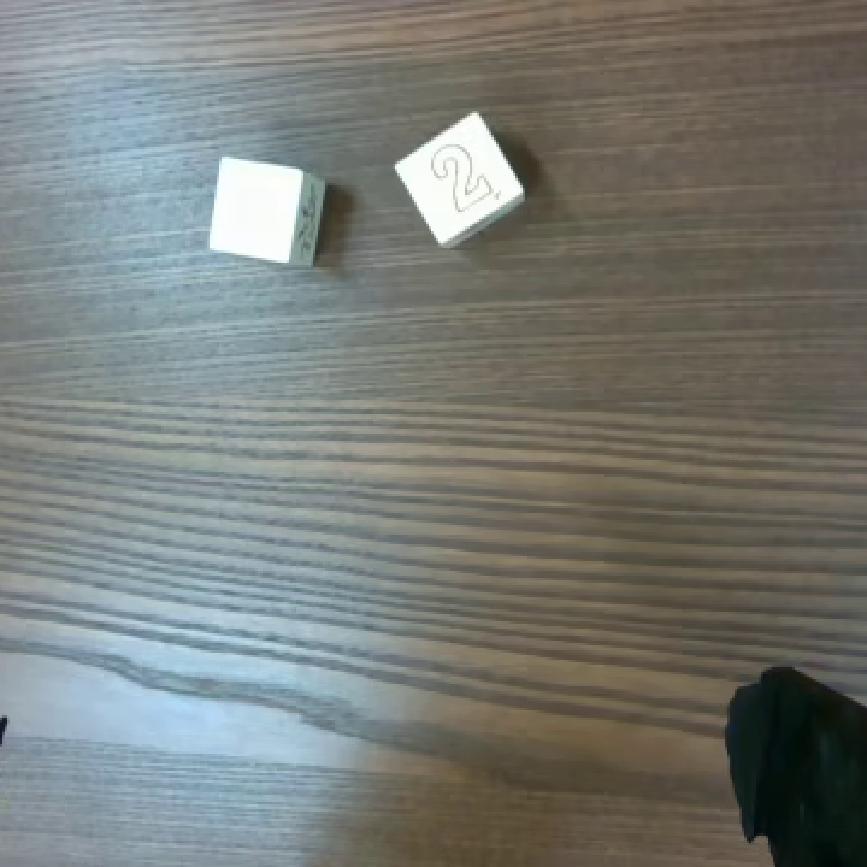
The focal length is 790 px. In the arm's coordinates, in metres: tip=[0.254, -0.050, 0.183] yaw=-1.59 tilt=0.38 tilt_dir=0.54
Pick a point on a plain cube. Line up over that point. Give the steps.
Plain cube: at (456, 172)
Where the gripper would land: (484, 455)
Error right in the image: about -0.009 m
Error up in the image: about 0.093 m
Image right, in the arm's axes = (cos(yaw), sin(yaw)) = (cos(-1.59), sin(-1.59)) = (-0.019, -1.000)
Image up, in the arm's axes = (-sin(yaw), cos(yaw)) = (1.000, -0.019)
Move = error right * image right + error up * image up = -0.009 * (-0.019, -1.000) + 0.093 * (1.000, -0.019) = (0.093, 0.007) m
Goal = tip + move = (0.254, -0.050) + (0.093, 0.007) = (0.347, -0.043) m
Length of the move = sqrt(0.093^2 + 0.007^2) = 0.093 m
Already lined up (within 0.02 m)? 0.093 >= 0.02, so no
